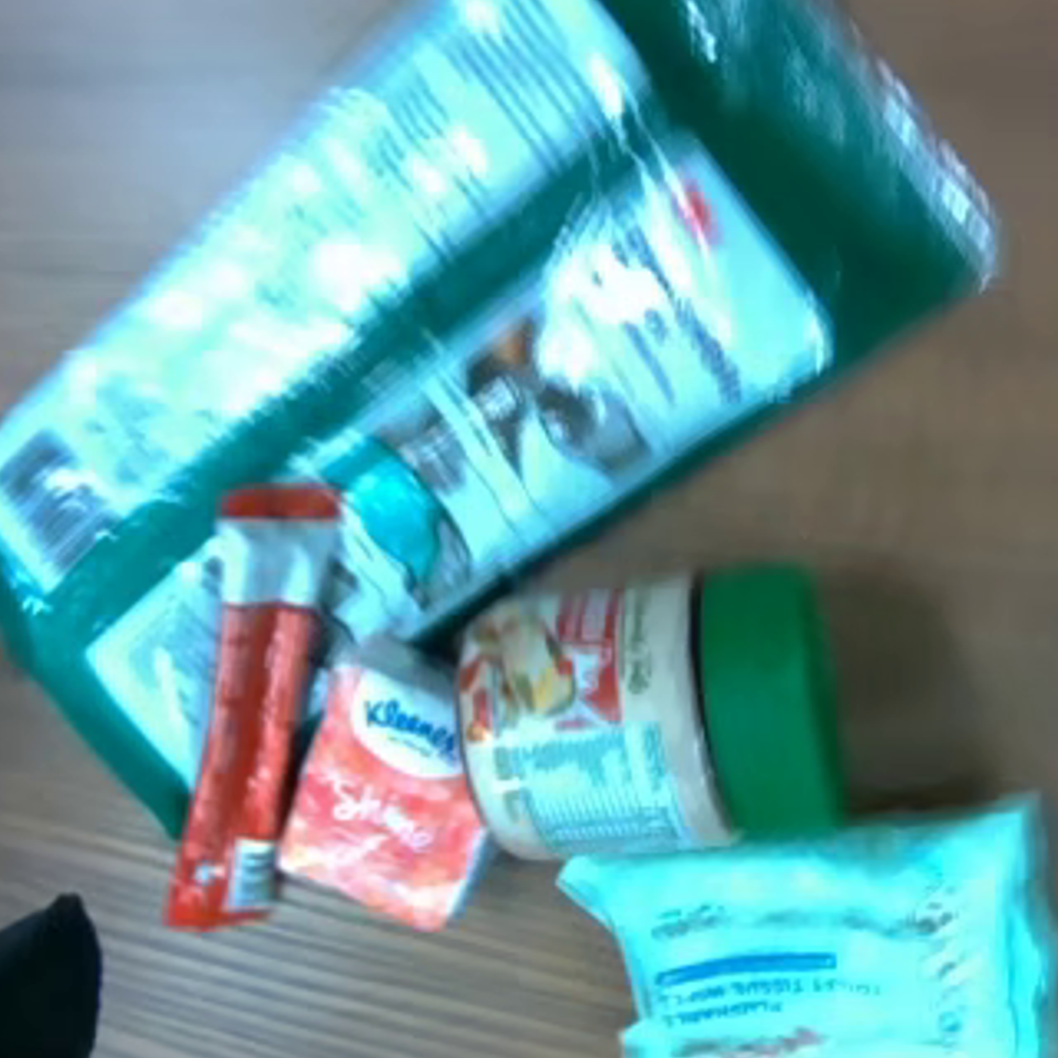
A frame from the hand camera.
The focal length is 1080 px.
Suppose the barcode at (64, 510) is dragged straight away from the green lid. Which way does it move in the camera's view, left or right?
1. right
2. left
2
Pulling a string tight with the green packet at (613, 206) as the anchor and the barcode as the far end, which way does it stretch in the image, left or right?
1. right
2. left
2
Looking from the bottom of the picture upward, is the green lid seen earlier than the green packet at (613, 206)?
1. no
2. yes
2
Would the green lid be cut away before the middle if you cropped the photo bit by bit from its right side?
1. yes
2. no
1
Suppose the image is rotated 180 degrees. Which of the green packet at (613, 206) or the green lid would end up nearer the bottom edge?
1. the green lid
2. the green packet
2
